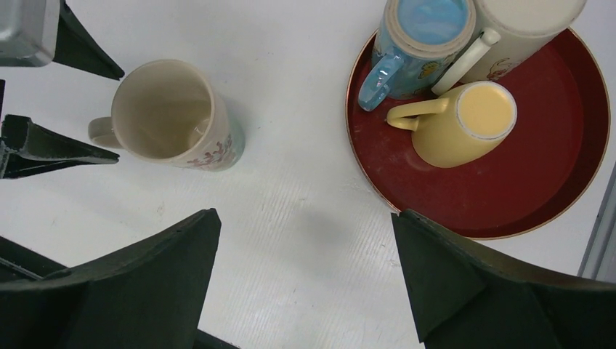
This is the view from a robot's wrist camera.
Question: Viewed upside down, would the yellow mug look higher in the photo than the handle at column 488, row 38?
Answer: Yes

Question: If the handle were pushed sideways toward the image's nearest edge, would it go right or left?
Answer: Right

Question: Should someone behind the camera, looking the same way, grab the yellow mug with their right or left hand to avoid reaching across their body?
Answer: Right

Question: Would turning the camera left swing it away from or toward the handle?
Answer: Away from

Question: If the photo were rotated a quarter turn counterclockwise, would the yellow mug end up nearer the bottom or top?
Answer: Top

